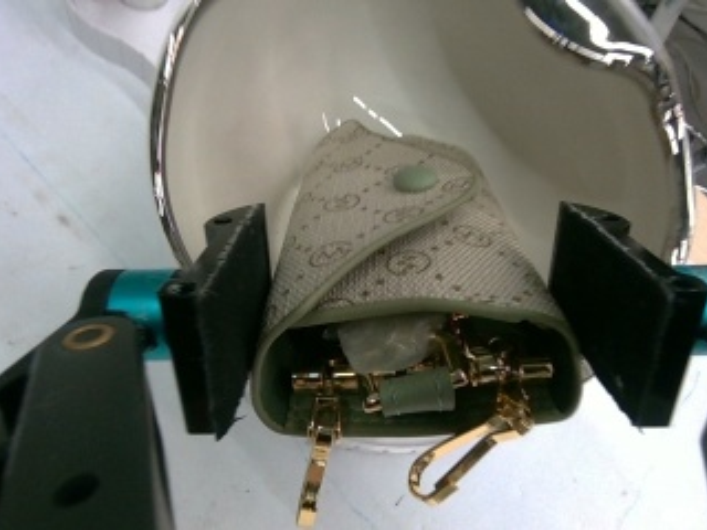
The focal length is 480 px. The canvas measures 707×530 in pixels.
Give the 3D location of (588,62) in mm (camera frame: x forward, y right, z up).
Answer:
(102, 51, 44)

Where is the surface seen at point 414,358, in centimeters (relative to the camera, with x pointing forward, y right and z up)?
(9.0, 1.1, -1.8)

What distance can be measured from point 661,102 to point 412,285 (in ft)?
0.225

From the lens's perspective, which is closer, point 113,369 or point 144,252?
point 113,369

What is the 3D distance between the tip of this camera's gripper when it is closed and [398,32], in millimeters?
80

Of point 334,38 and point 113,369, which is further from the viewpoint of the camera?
point 334,38

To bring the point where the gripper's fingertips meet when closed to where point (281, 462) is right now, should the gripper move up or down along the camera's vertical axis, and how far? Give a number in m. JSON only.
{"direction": "down", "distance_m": 0.060}

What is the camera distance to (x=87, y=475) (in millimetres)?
49

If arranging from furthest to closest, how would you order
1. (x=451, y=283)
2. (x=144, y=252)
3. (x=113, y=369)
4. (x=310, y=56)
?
(x=144, y=252) → (x=310, y=56) → (x=451, y=283) → (x=113, y=369)

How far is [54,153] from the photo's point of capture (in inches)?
7.10

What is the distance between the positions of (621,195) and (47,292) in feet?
0.576

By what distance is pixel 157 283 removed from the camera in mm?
83

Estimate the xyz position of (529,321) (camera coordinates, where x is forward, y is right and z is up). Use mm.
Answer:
(88, 33, -10)

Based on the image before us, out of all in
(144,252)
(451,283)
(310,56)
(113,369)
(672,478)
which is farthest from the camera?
(672,478)

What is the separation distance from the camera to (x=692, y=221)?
0.101 meters

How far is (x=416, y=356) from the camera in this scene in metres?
0.090

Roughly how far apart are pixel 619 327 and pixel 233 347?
0.066 m

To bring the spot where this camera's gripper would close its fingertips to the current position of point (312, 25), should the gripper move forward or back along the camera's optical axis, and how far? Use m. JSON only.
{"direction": "forward", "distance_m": 0.024}

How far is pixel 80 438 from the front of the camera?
0.175ft

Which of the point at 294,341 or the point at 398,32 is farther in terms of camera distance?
the point at 398,32

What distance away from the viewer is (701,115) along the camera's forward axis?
1264mm

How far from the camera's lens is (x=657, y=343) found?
0.235 feet

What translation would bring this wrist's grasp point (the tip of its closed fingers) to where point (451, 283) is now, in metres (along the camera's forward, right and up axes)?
(-0.025, 0.004, 0.003)

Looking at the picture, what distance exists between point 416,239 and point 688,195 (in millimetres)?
62

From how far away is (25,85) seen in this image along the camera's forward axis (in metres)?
0.187

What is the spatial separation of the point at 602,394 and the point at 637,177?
0.425 ft

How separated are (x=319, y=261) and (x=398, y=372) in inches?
1.02
